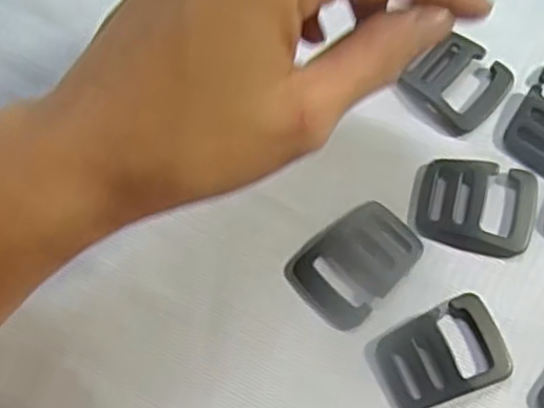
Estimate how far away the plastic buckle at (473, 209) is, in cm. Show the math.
Opposite edges: (418, 192), (534, 218)
Real size ≈ 4.4 cm
Size in the image = √((534 - 418)² + (218 - 192)²) = 119 px
Focal length ≈ 720 px
Distance from the camera = focal length × real size / size in the image = 720 × 4.4 / 119 = 26.6 cm
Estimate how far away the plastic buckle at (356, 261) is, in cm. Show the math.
Opposite edges: (395, 215), (312, 307)
Real size ≈ 4.6 cm
Size in the image = √((395 - 312)² + (307 - 215)²) = 124 px
Distance from the camera = focal length × real size / size in the image = 720 × 4.6 / 124 = 26.7 cm
